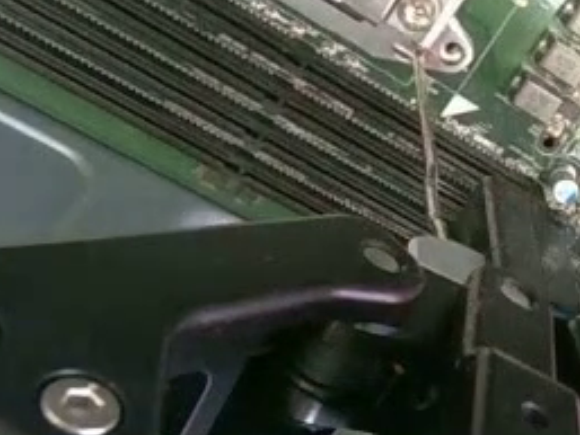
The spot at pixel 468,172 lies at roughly 22 centimeters from the camera.
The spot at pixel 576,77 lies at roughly 20 centimeters from the camera.
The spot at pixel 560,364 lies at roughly 12 centimeters from the camera.
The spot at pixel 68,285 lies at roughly 9 centimeters from the camera.
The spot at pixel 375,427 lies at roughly 11 centimeters from the camera.
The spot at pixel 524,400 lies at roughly 9 centimeters from the camera.
